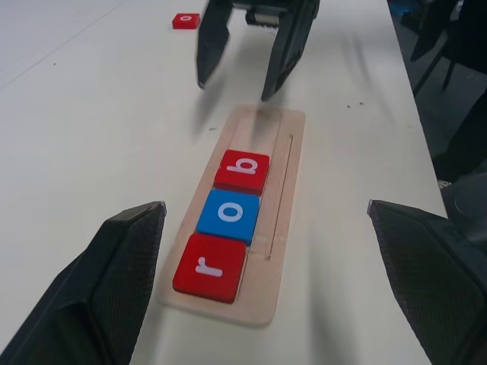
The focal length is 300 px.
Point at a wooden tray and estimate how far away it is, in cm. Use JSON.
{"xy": [271, 133], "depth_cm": 23.7}
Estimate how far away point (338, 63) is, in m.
0.31
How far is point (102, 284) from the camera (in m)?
0.06
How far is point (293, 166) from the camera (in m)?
0.21
